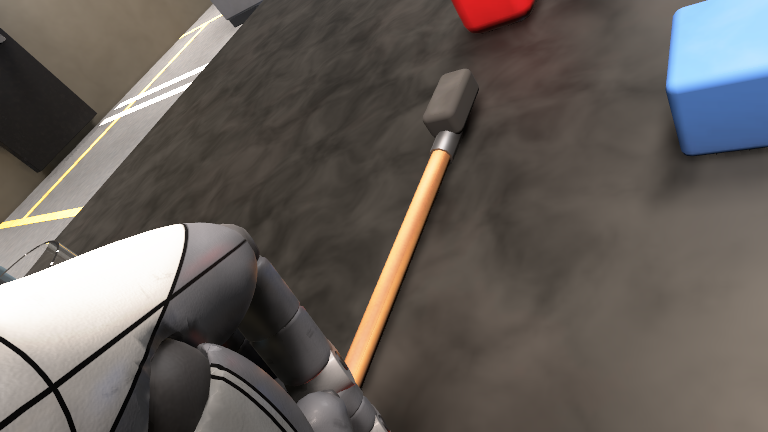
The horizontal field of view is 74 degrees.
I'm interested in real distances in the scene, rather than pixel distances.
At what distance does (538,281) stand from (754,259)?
10.2cm

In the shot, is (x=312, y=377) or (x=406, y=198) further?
(x=406, y=198)

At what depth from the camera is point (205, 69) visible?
1.119 meters

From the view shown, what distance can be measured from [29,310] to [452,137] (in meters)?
0.361

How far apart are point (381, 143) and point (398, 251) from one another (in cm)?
17.2

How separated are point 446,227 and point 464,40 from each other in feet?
0.871

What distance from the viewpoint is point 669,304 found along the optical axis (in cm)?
24.3

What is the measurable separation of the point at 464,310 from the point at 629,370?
9.8 centimetres

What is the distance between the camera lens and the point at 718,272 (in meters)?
0.240

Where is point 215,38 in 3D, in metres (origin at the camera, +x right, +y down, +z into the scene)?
(-1.963, -2.068, 5.904)

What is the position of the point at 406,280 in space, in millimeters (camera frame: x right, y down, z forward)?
(16, 44, 349)

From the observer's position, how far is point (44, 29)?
6013mm

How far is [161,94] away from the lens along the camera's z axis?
17.976 feet

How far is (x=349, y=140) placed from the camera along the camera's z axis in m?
0.531

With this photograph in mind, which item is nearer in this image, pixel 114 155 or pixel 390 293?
pixel 390 293

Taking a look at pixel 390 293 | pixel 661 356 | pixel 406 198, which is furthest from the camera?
pixel 406 198

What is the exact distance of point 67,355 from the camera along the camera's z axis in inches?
2.51

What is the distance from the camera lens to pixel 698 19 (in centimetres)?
27.9

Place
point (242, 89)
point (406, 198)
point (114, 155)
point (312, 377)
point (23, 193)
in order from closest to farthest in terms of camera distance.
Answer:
point (312, 377), point (406, 198), point (242, 89), point (114, 155), point (23, 193)

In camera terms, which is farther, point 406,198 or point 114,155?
point 114,155

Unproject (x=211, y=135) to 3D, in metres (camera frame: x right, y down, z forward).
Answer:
(-0.269, -0.126, 0.791)

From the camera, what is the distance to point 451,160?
15.89 inches

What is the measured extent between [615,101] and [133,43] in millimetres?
7718
